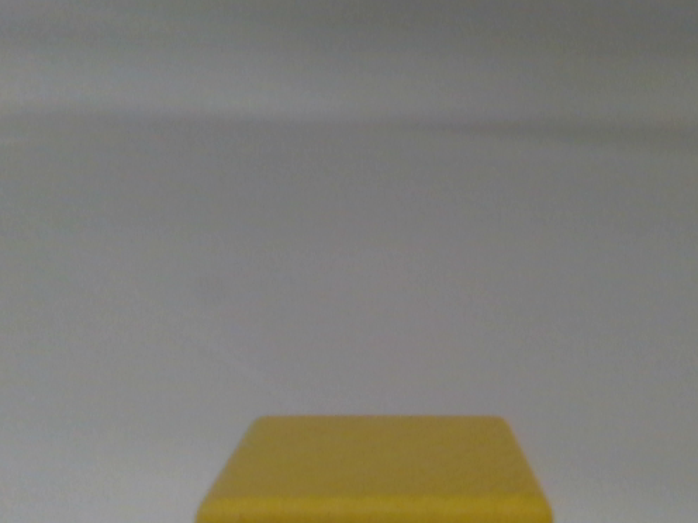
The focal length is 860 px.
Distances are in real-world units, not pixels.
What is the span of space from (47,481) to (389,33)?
0.224 meters

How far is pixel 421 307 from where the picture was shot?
33.6 cm

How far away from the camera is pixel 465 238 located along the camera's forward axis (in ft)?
1.090

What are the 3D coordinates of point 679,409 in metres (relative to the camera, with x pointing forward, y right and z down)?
(0.334, 0.129, 0.058)

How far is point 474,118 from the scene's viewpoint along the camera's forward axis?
0.327m

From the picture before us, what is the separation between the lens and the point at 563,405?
33.6 cm

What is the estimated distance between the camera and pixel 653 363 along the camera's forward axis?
13.09 inches

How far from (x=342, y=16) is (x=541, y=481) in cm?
19.7

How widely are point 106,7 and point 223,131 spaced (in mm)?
63

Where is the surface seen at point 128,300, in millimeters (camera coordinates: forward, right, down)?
(344, -87, 15)

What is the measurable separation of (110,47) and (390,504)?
0.275 m

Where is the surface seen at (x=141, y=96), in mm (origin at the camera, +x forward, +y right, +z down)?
(334, -79, -63)

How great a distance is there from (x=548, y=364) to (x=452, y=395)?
0.040 metres

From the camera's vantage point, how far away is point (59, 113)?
337mm

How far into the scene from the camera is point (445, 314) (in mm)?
336

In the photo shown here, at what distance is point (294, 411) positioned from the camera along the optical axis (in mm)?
344

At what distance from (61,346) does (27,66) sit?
109 millimetres

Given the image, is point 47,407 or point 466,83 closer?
point 466,83

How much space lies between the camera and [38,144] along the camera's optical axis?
0.339 metres
